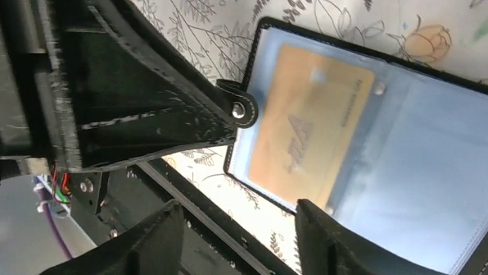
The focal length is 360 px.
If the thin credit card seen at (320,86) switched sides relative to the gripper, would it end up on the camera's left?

Yes

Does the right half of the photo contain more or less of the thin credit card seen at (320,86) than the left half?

More

